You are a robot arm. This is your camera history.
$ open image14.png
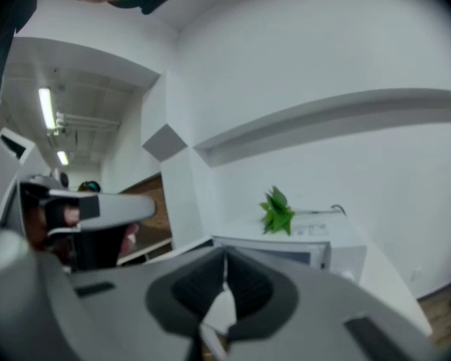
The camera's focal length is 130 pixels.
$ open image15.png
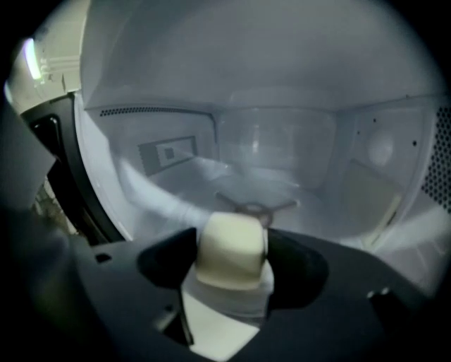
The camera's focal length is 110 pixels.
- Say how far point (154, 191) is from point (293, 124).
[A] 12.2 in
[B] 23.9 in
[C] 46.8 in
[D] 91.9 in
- A
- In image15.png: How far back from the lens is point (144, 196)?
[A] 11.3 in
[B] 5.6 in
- B
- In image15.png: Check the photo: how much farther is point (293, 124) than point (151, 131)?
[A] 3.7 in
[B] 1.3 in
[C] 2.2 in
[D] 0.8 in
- C
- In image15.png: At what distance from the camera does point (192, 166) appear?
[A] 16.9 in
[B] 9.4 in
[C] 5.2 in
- B
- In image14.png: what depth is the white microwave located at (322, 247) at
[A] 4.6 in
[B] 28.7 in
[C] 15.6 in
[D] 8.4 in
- D
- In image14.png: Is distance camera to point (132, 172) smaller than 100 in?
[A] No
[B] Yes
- B
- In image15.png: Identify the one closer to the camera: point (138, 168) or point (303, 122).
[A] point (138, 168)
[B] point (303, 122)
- A
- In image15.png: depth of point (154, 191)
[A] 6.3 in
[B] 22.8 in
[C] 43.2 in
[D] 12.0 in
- A
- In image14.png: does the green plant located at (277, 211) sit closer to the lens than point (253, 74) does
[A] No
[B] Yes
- B
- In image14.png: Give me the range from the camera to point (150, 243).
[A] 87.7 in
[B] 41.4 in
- B
